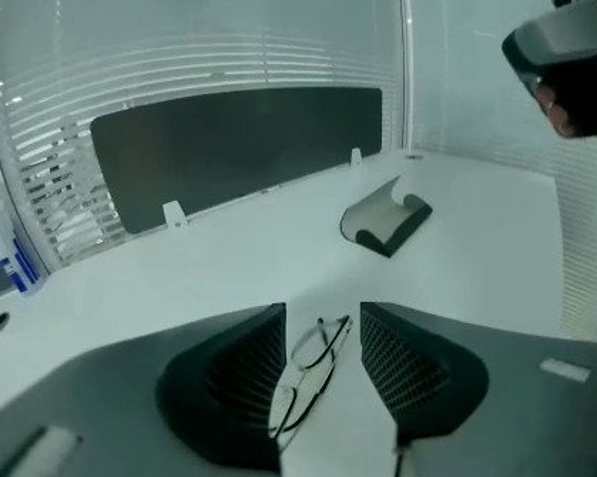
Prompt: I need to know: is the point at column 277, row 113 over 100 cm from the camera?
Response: No.

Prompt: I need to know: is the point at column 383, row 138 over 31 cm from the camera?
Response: Yes.

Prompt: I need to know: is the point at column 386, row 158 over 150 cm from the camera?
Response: No.

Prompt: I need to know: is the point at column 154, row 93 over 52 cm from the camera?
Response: No.

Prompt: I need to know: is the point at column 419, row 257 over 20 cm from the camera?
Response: Yes.

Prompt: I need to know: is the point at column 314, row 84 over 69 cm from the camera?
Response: No.

